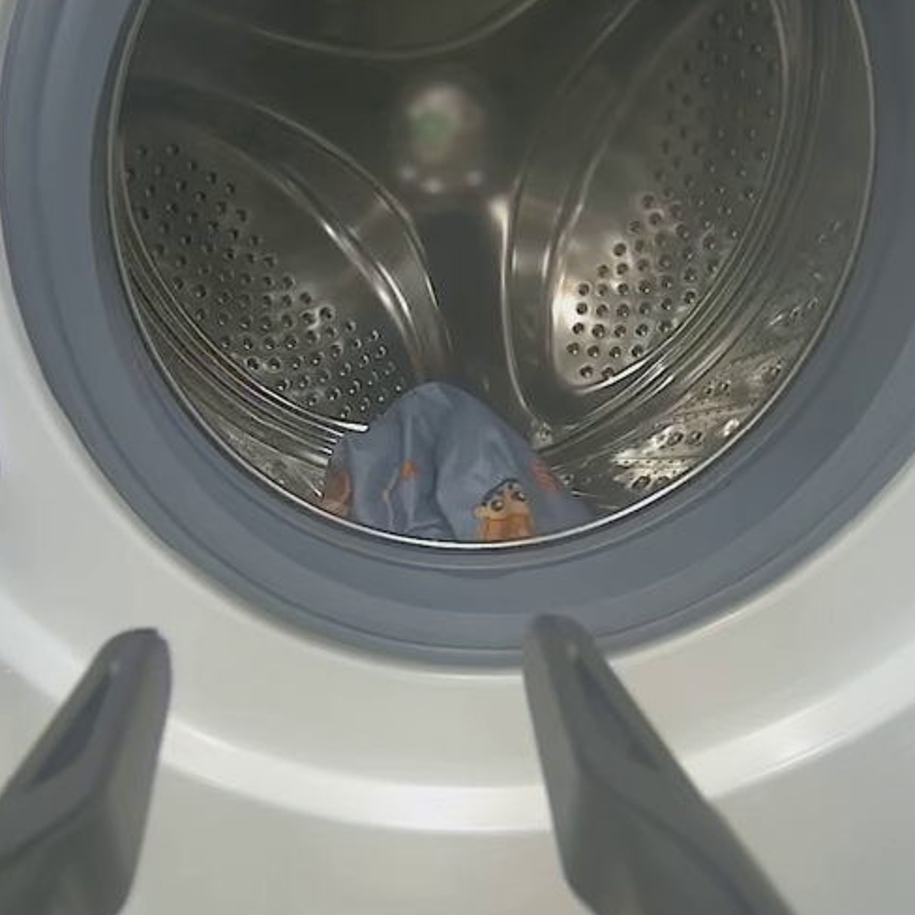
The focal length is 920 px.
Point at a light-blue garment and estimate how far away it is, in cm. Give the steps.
Position in the image: (441, 479)
Edge pixels: (340, 442), (558, 486)
Apparent span = √((558 − 340)² + (486 − 442)²) = 222 px
Physical span ≈ 12.9 cm
Distance = focal length × physical span / apparent span = 920 × 12.9 / 222 = 53.5 cm
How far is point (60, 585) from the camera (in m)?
0.364
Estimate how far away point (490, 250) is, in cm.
63.5
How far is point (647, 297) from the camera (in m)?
0.664
